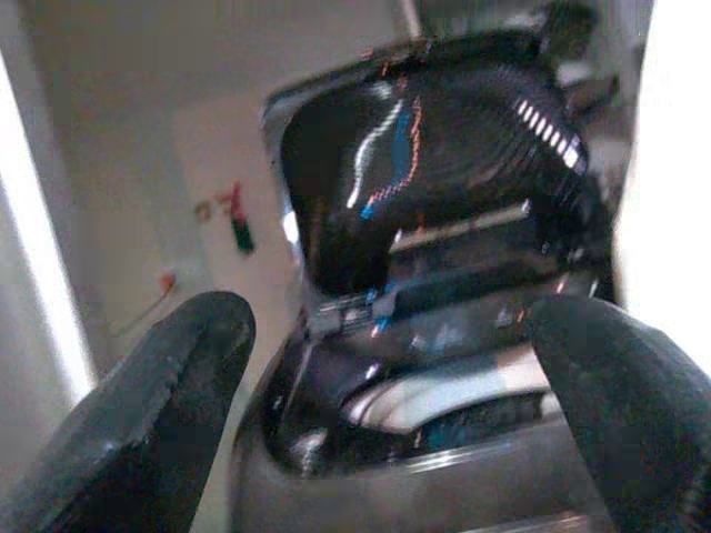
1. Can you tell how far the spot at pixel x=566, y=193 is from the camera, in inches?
26.4 in.
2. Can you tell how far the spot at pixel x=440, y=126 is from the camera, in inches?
26.8 in.
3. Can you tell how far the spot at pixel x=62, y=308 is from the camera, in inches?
11.3 in.
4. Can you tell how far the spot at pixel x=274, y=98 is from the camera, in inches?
29.8 in.
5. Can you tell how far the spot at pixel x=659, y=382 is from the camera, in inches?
2.5 in.
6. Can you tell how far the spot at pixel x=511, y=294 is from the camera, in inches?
28.1 in.
